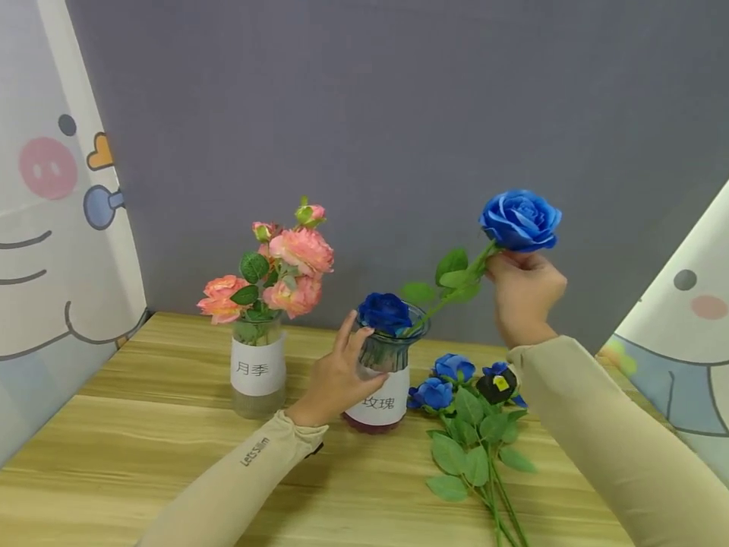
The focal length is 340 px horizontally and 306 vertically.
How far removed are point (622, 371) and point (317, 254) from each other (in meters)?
0.73

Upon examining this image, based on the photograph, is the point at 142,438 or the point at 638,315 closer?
the point at 142,438

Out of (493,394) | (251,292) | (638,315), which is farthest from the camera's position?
(638,315)

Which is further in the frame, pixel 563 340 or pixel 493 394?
pixel 493 394

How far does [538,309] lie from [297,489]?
0.38 m

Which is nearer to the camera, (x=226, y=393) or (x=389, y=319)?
(x=389, y=319)

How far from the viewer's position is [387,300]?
427 millimetres

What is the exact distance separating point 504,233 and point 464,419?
13.84 inches

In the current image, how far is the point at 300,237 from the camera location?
14.59 inches

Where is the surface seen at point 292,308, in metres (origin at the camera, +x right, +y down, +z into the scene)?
(-0.088, 0.047, 0.414)

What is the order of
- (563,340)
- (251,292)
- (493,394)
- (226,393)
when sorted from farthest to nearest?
(226,393)
(251,292)
(493,394)
(563,340)

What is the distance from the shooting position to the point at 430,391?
0.56 metres

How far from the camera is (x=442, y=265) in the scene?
0.42m

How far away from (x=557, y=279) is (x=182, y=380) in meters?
0.56

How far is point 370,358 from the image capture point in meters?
0.47

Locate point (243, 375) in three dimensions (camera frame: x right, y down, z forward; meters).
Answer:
(-0.170, 0.158, 0.474)

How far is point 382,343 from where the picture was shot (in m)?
0.44

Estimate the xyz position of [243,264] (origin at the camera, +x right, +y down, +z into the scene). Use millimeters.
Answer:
(-141, -12, 393)

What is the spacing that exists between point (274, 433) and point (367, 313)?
17.8 centimetres

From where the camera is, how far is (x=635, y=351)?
27.91 inches

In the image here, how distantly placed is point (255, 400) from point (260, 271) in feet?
0.81

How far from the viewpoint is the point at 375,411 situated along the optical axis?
485 mm

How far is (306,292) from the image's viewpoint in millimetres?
406
